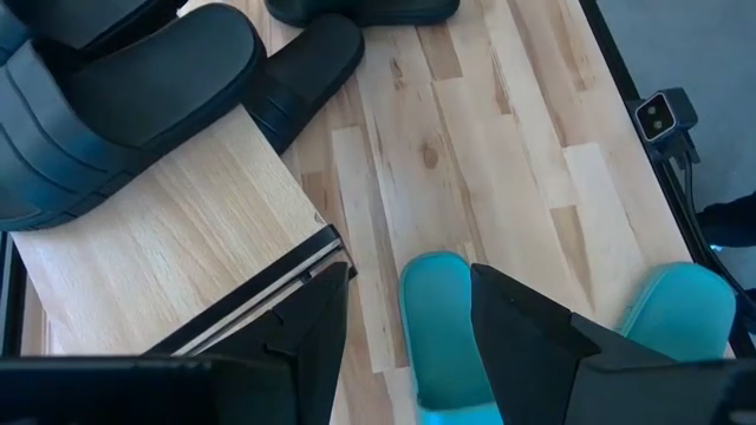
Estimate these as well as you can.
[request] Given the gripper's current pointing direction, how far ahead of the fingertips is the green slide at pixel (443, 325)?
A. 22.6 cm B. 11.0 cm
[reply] A
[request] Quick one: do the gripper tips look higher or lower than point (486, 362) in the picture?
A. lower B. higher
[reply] B
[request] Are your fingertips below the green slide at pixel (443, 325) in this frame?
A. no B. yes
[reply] A
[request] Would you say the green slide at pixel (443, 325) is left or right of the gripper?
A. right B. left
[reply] A
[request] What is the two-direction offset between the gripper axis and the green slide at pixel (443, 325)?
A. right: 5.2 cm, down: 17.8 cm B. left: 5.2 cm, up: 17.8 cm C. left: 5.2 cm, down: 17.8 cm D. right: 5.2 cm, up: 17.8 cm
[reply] A
